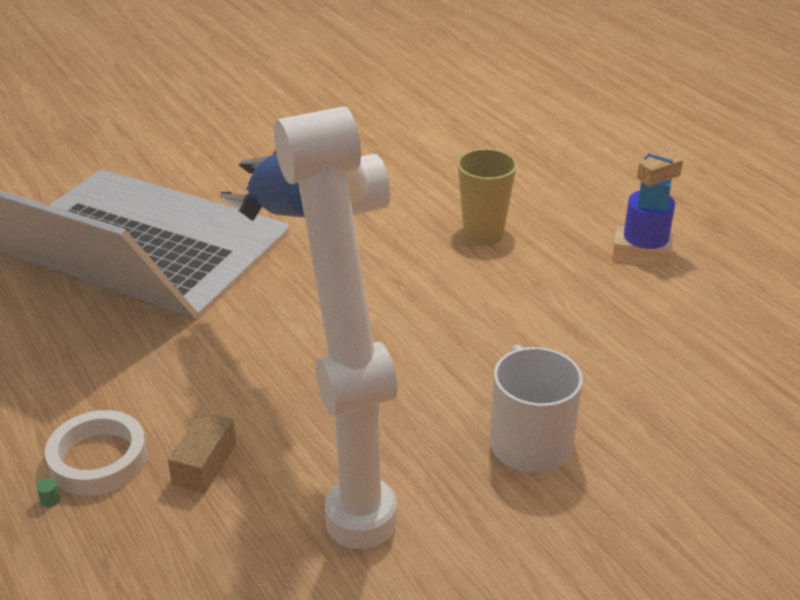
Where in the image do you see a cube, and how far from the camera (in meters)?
[654,196], 1.368 meters

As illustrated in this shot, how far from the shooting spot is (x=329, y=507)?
1.050m

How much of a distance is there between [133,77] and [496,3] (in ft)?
2.385

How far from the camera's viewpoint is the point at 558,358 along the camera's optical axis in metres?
1.140

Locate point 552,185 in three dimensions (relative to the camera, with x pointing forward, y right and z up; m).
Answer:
(1.587, 0.224, 0.168)

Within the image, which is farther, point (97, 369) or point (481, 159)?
point (481, 159)

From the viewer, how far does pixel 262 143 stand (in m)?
1.689

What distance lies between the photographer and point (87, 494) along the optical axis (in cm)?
110.8

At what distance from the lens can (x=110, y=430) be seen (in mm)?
1175

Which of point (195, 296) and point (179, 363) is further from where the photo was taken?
point (195, 296)

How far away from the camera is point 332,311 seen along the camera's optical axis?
92.2cm

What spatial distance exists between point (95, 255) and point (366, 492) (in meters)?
0.469

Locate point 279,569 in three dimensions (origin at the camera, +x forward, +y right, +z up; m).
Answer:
(1.034, -0.115, -0.258)

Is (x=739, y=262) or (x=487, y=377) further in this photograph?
(x=739, y=262)

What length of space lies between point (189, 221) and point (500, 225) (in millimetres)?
427

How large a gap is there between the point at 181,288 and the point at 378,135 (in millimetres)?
484

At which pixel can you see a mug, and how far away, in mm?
[530,424], 1092 mm

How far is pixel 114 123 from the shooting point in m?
1.743

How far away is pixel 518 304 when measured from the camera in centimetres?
136.1
